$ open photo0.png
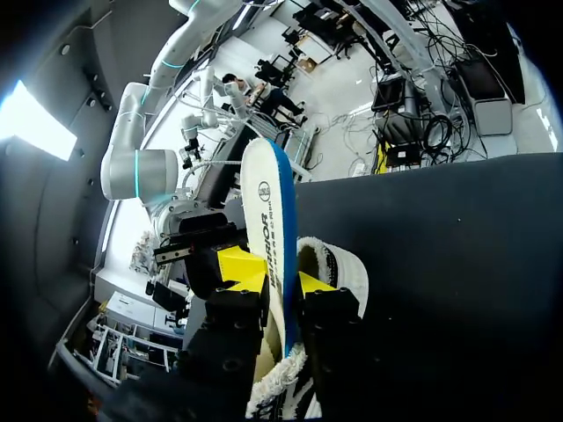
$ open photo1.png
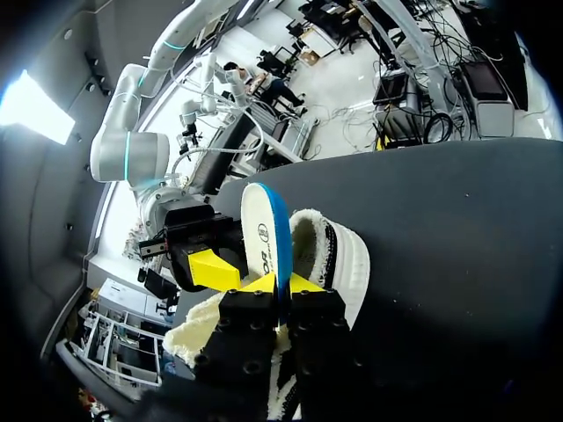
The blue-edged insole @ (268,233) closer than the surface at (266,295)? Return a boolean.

False

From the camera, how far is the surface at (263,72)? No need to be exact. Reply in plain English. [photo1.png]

Seen from the camera, the surface at (263,72) lies at a depth of 7 ft.

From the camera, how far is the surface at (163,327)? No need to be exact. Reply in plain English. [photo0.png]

From where the picture was taken, the surface at (163,327) is about 9 ft away.

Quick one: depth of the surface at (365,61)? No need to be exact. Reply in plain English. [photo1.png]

The z-distance from the camera to the surface at (365,61) is 5 ft.

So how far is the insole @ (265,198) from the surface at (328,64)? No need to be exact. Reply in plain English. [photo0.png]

The surface at (328,64) lies at a distance from the insole @ (265,198) of about 12 ft.

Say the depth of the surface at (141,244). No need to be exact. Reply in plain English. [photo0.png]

The camera is separated from the surface at (141,244) by 11 ft.

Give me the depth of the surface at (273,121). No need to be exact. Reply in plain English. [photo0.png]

The camera is separated from the surface at (273,121) by 6 ft.

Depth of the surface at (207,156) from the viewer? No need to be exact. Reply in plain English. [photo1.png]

Looking through the camera, the surface at (207,156) is about 4 ft away.

